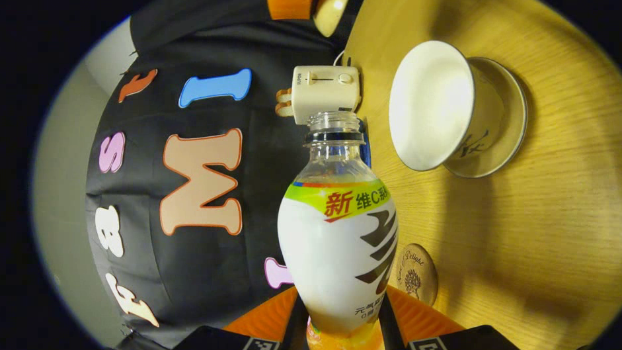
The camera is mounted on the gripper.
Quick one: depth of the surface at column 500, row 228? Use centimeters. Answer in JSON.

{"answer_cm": 10.1}

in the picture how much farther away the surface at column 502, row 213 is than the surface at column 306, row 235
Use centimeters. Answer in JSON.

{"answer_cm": 2.5}

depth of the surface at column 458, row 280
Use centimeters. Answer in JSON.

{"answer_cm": 13.3}

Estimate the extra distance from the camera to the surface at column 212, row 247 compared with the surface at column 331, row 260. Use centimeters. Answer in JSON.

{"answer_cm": 50.9}

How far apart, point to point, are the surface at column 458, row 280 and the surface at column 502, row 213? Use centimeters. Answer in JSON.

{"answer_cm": 8.6}

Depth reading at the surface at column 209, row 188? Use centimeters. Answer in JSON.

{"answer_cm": 60.8}

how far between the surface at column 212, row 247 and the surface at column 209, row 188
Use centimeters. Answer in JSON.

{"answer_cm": 20.8}

